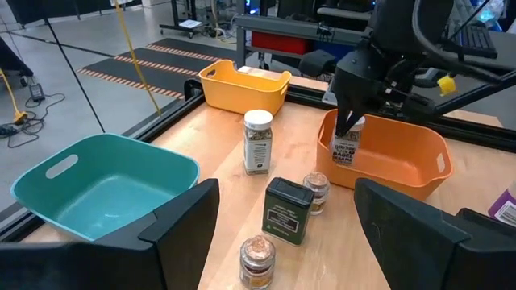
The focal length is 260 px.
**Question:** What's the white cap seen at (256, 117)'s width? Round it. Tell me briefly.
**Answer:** roughly 0.04 m

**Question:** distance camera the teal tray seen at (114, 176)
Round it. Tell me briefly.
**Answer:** About 0.43 m.

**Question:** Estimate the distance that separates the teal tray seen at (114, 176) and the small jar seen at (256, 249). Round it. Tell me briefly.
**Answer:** roughly 0.29 m

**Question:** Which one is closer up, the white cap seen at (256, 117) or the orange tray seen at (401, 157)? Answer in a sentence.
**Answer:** The white cap is nearer.

